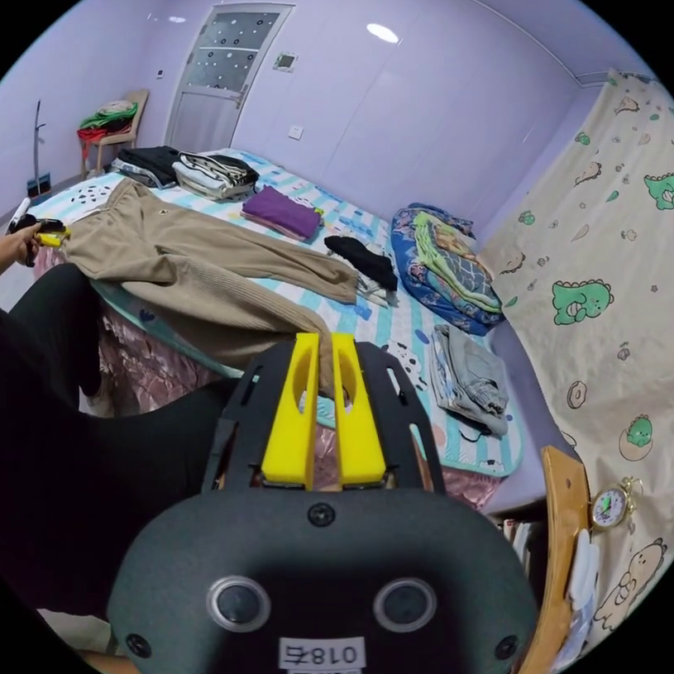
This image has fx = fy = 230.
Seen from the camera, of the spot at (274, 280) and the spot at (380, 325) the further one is the spot at (380, 325).
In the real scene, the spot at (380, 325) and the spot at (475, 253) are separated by 1143 millimeters, point to point.
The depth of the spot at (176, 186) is 787 millimeters.
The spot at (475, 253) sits 1404 millimeters from the camera.
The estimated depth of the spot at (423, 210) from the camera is 1476 millimeters.
